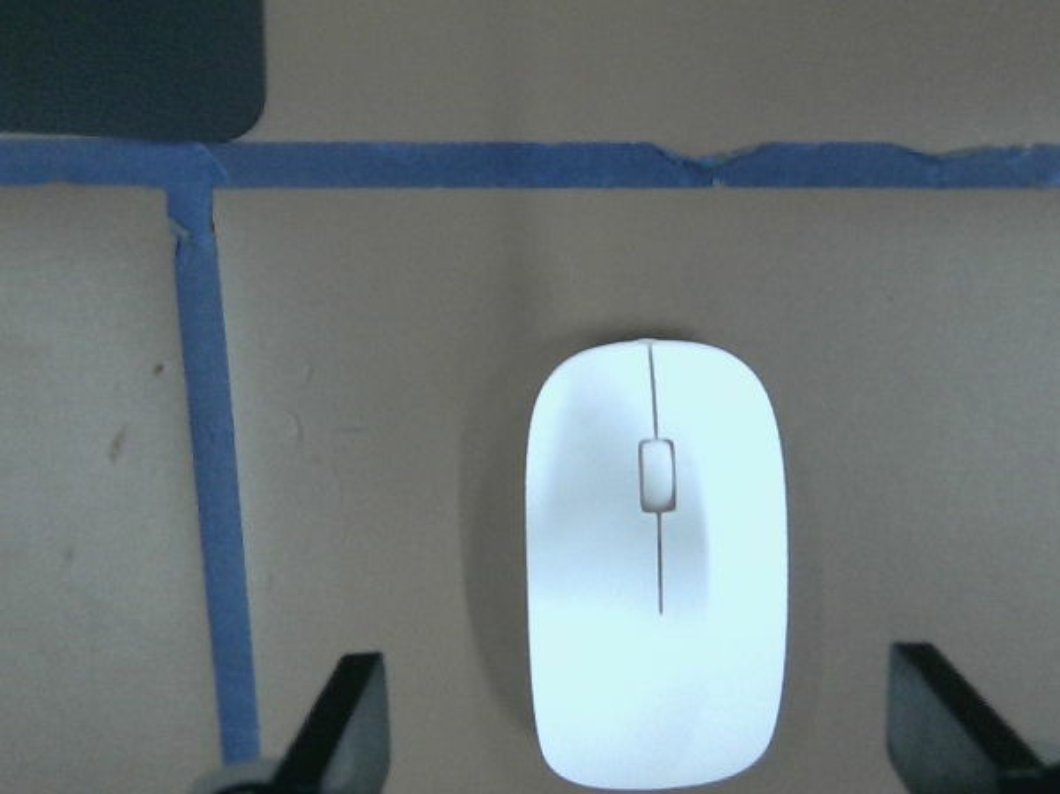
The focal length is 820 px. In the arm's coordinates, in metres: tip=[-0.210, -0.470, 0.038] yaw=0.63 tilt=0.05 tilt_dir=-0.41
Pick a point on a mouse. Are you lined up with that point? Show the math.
Mouse: pixel (656, 500)
Going straight down, the gripper lands at: (622, 616)
Offset right in the picture ≈ 0.008 m
Offset up in the picture ≈ 0.026 m
Picture right, in the arm's axes = (cos(yaw), sin(yaw)) = (cos(0.63), sin(0.63)) = (0.808, 0.589)
Picture up, in the arm's axes = (-sin(yaw), cos(yaw)) = (-0.589, 0.808)
Move = offset right · picture right + offset up · picture up = 0.008 · (0.808, 0.589) + 0.026 · (-0.589, 0.808) = (-0.009, 0.026) m
Goal = tip + move = (-0.210, -0.470) + (-0.009, 0.026) = (-0.219, -0.444) m
Length of the move = √((-0.009)² + 0.026²) = 0.028 m
Lined up (within 0.02 m)? 0.028 ≥ 0.02, so no
